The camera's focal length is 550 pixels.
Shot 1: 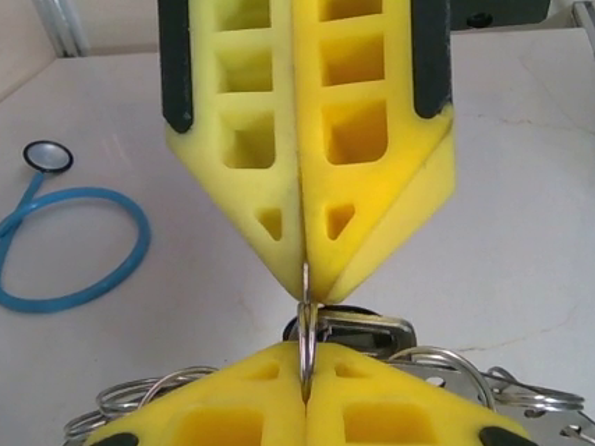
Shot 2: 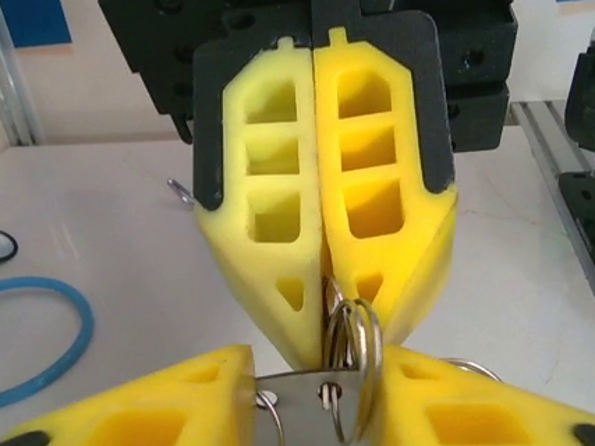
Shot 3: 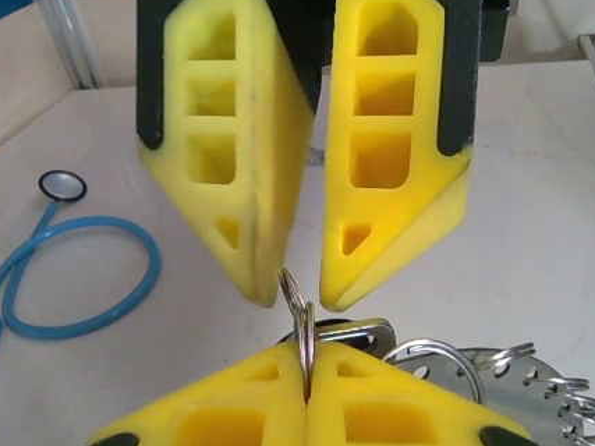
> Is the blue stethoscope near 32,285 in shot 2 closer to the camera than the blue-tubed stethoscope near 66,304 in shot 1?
Nope.
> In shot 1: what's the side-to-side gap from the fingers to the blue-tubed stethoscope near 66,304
Left 0.167 m.
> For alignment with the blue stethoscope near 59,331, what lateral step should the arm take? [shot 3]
Left 0.175 m.
